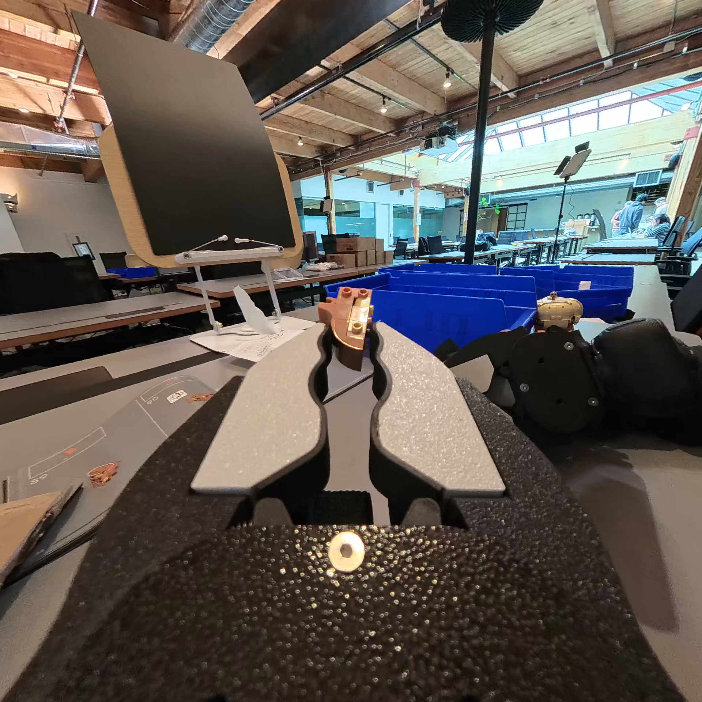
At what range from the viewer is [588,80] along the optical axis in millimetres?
4226

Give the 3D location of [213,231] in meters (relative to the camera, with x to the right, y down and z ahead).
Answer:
(-0.268, -0.234, 0.575)

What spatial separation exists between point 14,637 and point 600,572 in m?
0.25

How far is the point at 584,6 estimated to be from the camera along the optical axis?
3.32m

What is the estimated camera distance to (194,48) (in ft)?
8.65

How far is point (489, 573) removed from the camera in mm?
47

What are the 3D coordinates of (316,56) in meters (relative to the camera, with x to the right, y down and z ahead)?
(-0.281, -2.372, 2.372)

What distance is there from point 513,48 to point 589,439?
596.6cm

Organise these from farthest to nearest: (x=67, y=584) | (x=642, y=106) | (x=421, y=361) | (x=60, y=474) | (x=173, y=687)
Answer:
(x=642, y=106) > (x=60, y=474) > (x=67, y=584) > (x=421, y=361) > (x=173, y=687)

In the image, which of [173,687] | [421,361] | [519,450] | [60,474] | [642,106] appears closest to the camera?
[173,687]

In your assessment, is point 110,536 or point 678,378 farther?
point 678,378

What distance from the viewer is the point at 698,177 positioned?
3761mm

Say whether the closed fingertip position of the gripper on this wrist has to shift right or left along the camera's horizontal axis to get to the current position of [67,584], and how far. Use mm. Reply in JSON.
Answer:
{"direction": "left", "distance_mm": 158}

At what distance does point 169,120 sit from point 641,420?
81.5 cm

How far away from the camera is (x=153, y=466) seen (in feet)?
0.22

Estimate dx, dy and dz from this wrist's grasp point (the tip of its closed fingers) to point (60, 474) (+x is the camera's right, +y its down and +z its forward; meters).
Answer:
(-0.235, 0.111, 0.096)

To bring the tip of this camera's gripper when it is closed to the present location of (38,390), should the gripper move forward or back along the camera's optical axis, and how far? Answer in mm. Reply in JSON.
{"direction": "forward", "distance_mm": 261}

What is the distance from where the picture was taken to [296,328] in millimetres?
629

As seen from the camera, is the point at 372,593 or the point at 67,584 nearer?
the point at 372,593

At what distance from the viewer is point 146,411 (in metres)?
0.28

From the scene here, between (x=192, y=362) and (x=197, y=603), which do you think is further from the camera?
(x=192, y=362)

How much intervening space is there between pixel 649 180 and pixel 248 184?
713.8cm

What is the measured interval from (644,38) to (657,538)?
6.47 metres

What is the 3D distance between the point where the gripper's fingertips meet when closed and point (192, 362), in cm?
41.9

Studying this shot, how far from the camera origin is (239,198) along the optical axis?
606 millimetres

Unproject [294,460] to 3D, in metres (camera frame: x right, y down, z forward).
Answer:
(-0.013, 0.025, 0.068)
